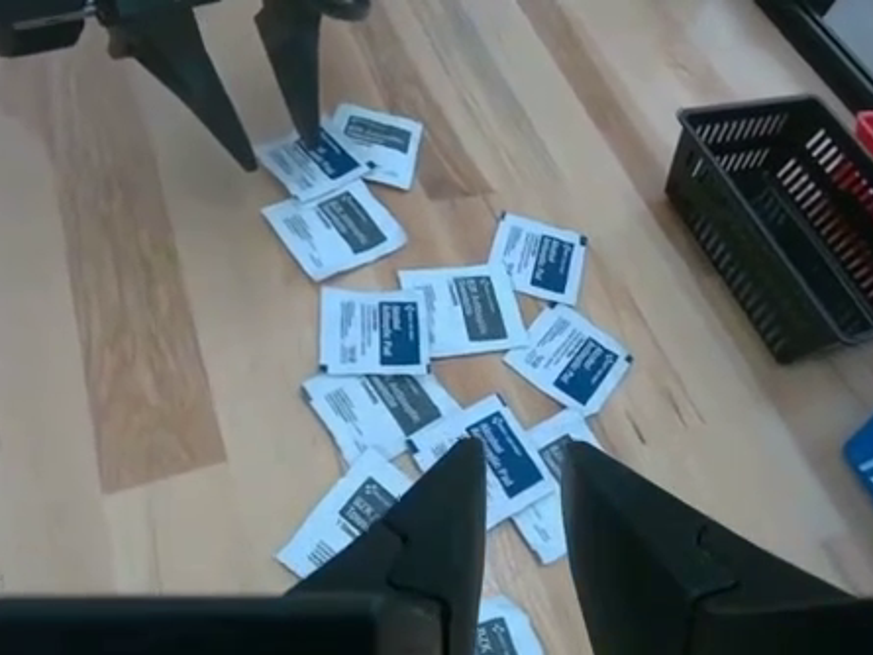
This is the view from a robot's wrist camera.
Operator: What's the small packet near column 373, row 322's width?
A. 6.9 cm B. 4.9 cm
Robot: B. 4.9 cm
